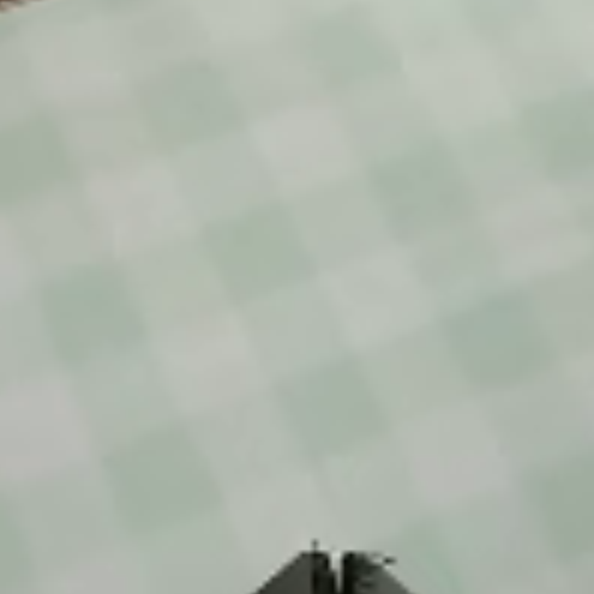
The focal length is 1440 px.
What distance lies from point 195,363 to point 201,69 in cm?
14.0

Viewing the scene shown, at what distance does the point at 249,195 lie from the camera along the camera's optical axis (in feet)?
2.045

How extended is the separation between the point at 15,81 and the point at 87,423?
0.532 ft

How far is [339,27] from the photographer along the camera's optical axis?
0.659m

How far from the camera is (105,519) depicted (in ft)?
1.850

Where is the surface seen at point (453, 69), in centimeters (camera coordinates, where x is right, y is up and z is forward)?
(7.0, 10.2, 65.2)

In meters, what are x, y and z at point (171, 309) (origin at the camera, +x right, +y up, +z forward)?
(-0.052, -0.005, 0.601)

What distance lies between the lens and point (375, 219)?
2.037 feet

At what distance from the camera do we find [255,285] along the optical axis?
1.990 ft

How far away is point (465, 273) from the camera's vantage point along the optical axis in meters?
0.612

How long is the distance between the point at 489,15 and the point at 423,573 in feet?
0.860

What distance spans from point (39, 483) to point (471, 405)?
6.94 inches

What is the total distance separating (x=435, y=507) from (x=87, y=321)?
16.2cm

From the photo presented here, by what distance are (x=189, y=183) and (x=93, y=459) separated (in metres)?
0.129

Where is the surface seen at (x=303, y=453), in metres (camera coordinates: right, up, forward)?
(0.002, -0.063, 0.577)

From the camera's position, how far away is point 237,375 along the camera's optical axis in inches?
23.23

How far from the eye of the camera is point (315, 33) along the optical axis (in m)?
0.657

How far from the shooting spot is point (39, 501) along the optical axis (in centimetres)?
56.6
